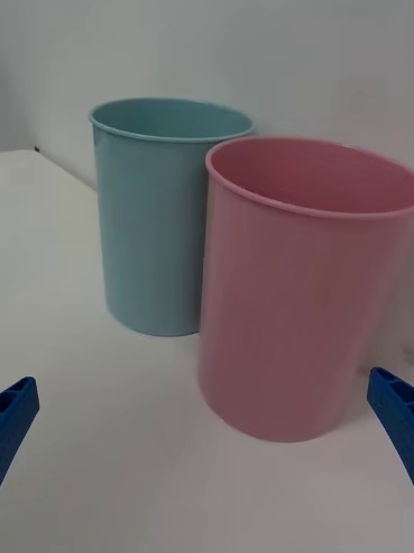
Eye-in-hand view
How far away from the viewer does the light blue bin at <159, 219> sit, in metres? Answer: 0.408 m
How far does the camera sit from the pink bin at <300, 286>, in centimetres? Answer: 30.1 cm
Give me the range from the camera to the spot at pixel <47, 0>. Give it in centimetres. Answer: 73.5 cm
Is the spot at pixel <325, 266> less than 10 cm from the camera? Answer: no
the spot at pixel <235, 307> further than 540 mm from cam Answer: no
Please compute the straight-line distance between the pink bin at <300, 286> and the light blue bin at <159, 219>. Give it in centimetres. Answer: 16.2 cm
